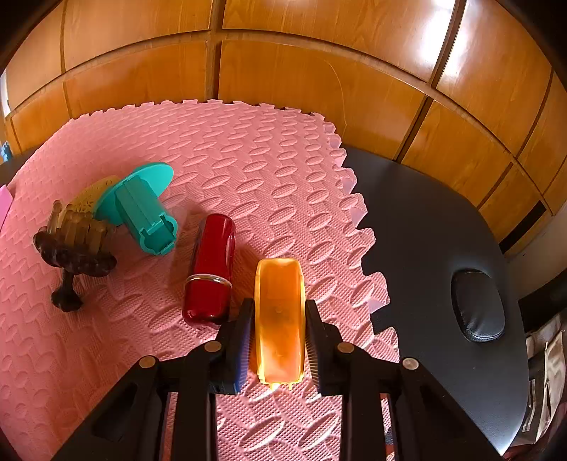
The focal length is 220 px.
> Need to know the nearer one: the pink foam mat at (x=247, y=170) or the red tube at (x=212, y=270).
red tube
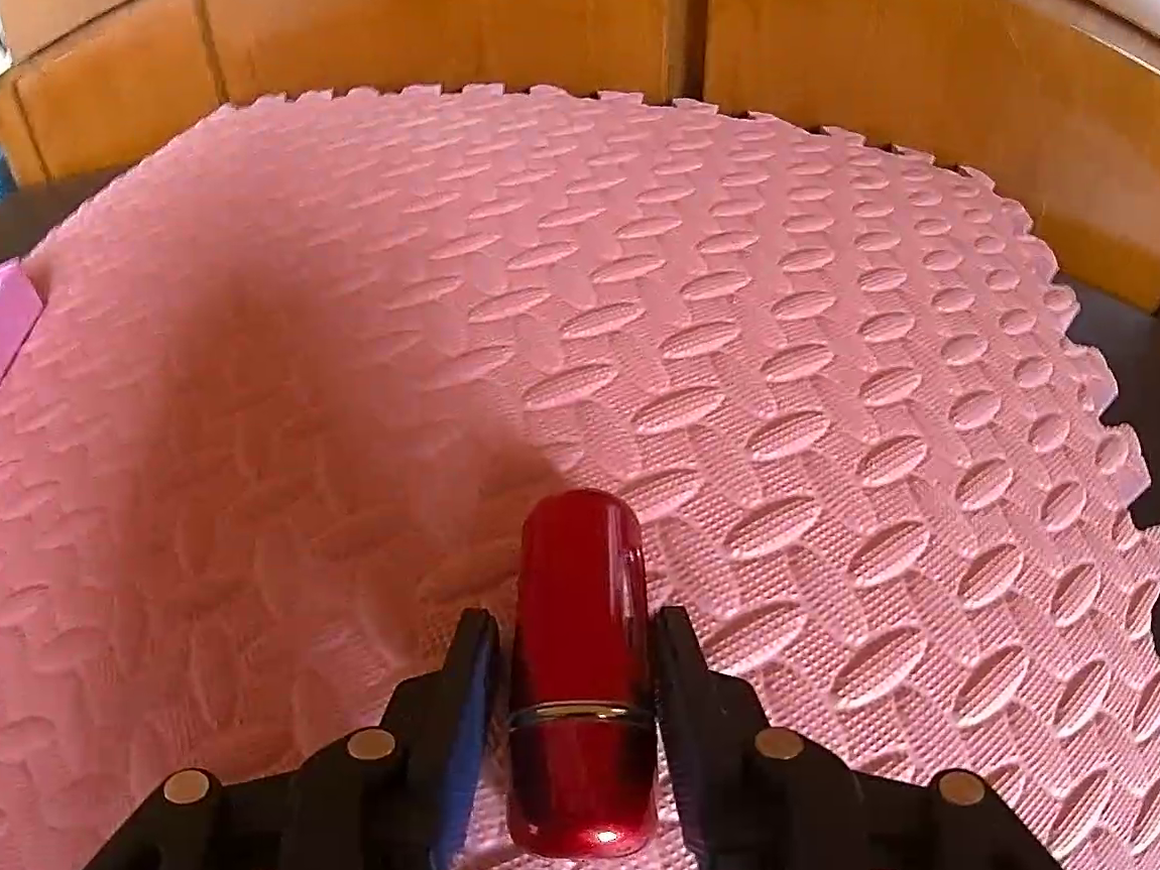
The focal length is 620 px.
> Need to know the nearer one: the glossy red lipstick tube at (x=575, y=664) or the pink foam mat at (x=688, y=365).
glossy red lipstick tube
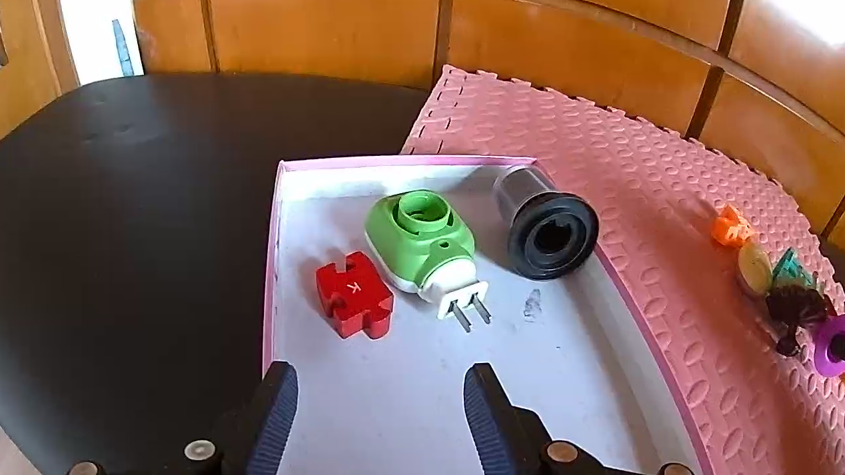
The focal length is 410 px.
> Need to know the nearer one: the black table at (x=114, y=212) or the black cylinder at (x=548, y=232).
black cylinder
